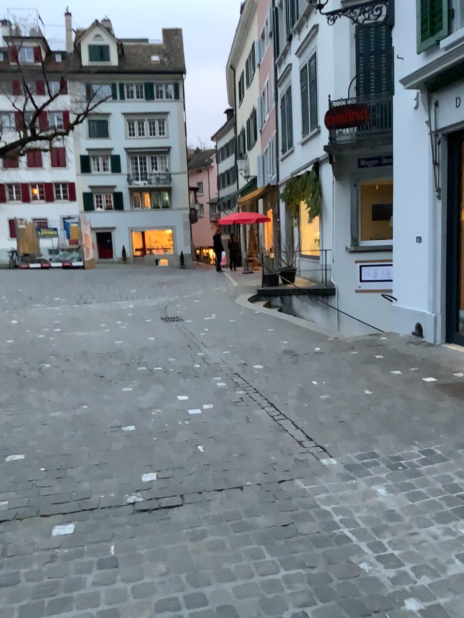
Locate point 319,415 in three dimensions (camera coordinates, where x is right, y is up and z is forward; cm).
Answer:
(67, -86, 390)

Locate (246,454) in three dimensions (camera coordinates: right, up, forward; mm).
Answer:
(98, -958, 3238)

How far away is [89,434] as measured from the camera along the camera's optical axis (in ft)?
11.8

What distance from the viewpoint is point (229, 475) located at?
2.93 m

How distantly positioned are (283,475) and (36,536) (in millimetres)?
1322

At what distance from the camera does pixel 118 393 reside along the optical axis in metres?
4.53

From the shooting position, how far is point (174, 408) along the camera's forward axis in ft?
13.6

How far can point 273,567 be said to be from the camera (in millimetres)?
2084

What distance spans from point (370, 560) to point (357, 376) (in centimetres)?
279

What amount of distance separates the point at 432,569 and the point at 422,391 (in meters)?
2.37

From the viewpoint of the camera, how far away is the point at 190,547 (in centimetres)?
222

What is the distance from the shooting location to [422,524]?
2.37 metres

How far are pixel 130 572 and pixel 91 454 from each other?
1289 millimetres

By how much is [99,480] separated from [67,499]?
0.80 ft

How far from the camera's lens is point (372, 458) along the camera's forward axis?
10.2 ft

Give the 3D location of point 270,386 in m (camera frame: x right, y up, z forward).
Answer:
(0.36, -0.77, 4.68)

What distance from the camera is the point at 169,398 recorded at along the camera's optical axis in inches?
173
